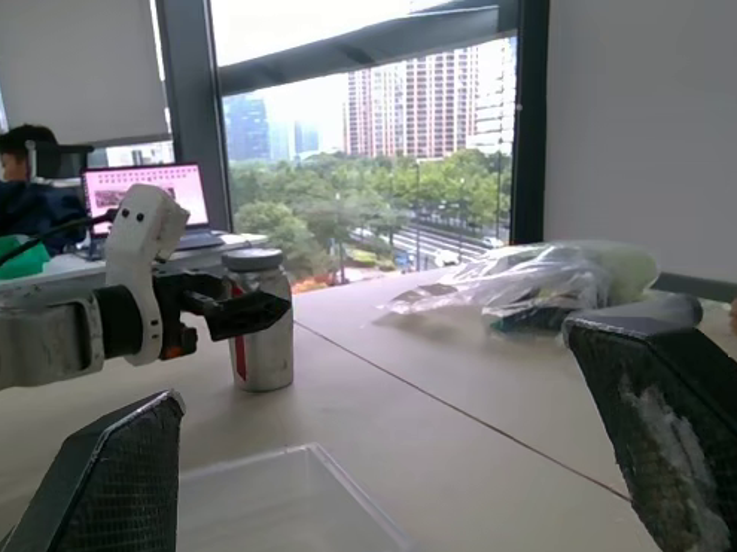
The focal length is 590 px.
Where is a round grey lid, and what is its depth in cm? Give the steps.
Position in the image: (249, 259)
Endpoints: (222, 260), (282, 260)
Size in the image = 282 - 222 = 60 px
True size: about 4.7 cm
Depth = focal length * true size / size in the image = 590 * 4.7 / 60 = 46.2 cm
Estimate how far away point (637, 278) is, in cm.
62.7
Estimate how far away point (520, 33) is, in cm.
89.1
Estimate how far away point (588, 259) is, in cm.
62.3
